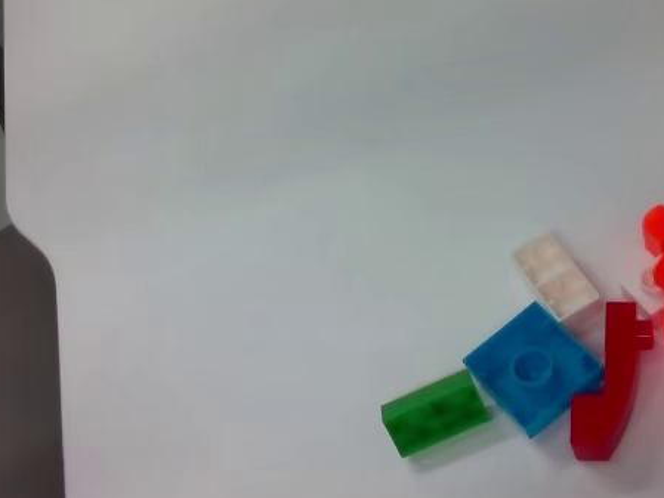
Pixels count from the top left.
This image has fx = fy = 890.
<question>Which is nearer to us in this shot, point [117, 123] or point [661, 204]?</question>
<answer>Point [661, 204]</answer>
<question>Which is nearer to us in this shot, point [163, 114] or point [602, 201]?</question>
<answer>Point [602, 201]</answer>
<question>Which is nearer to us in this shot, point [290, 489] or point [111, 392]?</question>
<answer>Point [290, 489]</answer>
<question>Does point [621, 130] fall at a range of less than 53 centimetres from the camera? Yes or no?</question>
<answer>Yes</answer>
<question>If you measured straight from point [290, 489] to point [621, 130] with a ruler, what would you get? Measure in cm.</question>
<answer>18 centimetres</answer>
<question>Checking: how far is point [661, 204] from point [117, 123]? Measure in cm.</question>
<answer>26 centimetres</answer>
